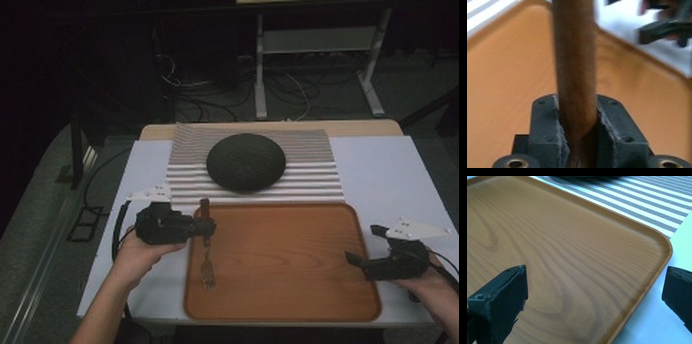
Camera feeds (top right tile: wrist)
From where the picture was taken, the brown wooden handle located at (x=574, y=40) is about 3.1 inches away.
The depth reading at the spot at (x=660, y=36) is 13.8 inches.
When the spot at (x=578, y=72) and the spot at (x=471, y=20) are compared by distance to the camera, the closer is the spot at (x=578, y=72).
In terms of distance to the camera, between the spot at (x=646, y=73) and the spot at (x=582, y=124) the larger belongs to the spot at (x=646, y=73).
